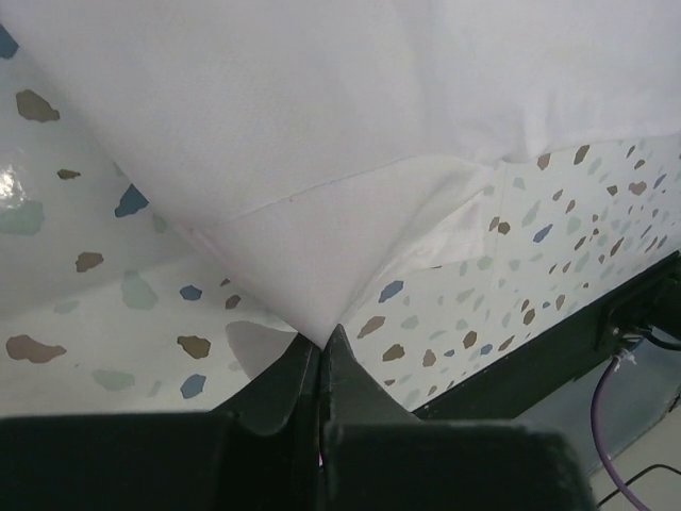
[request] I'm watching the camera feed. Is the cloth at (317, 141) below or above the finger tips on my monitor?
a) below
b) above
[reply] b) above
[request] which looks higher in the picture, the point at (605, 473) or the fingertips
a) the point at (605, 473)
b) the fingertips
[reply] b) the fingertips
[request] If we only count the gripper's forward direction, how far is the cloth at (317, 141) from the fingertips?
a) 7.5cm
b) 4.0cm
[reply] a) 7.5cm
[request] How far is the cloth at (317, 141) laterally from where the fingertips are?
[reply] left: 0.4cm
